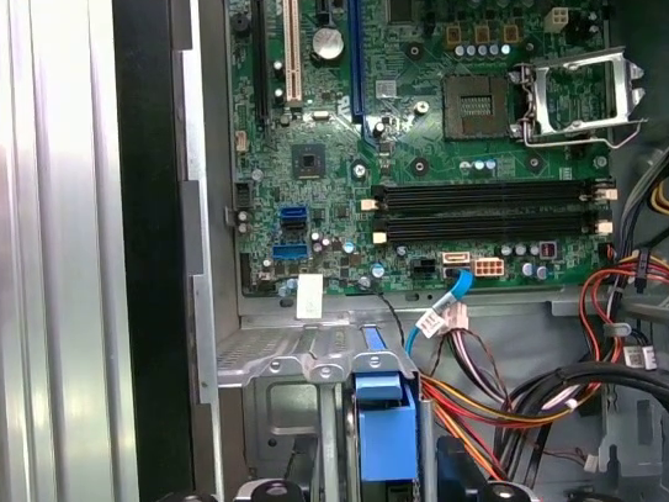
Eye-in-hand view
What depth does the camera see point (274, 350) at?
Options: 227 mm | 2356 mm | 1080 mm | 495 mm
227 mm
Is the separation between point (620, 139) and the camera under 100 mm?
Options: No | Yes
No
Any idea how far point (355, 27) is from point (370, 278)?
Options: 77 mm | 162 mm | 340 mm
162 mm
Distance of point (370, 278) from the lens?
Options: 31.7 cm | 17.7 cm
31.7 cm
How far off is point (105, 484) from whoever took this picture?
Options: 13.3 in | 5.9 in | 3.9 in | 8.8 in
13.3 in
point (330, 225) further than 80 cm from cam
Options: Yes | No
No
